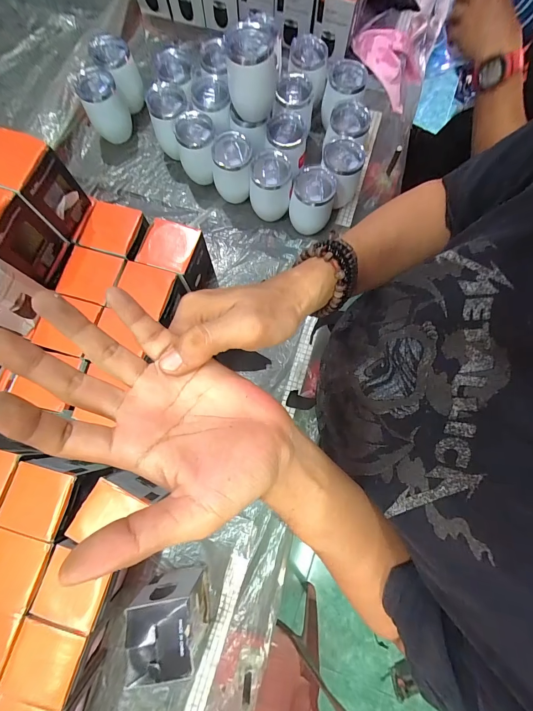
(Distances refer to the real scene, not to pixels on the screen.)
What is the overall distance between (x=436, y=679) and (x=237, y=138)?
30.83 inches

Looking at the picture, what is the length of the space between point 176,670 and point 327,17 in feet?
4.08

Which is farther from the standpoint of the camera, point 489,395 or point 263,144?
point 263,144

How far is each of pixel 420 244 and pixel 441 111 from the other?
2.28 meters

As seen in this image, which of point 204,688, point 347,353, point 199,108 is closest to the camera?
point 347,353

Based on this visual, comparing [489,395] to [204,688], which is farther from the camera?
[204,688]

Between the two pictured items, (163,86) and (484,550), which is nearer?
(484,550)

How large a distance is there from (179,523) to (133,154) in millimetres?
863

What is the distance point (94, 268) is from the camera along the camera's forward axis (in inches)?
22.19

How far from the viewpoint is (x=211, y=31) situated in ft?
2.85

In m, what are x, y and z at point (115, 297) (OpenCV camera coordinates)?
(-0.088, -0.034, 0.189)

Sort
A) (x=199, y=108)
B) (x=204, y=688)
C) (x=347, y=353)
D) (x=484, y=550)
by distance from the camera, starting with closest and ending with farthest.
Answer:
1. (x=484, y=550)
2. (x=347, y=353)
3. (x=204, y=688)
4. (x=199, y=108)

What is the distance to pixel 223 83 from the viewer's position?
66.8cm

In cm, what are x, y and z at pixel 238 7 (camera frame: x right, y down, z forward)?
(-6.8, -85.8, 79.9)

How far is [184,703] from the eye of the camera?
20.71 inches

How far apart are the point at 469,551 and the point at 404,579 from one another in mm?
110

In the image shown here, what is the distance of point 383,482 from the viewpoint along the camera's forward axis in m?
0.26

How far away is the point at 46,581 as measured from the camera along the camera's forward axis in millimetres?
445

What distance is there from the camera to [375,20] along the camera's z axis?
32.66 inches

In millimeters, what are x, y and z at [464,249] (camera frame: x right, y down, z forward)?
(143, -77, 234)

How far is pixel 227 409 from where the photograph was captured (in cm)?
20.5

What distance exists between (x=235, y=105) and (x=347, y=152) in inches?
9.19

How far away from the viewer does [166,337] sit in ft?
0.68
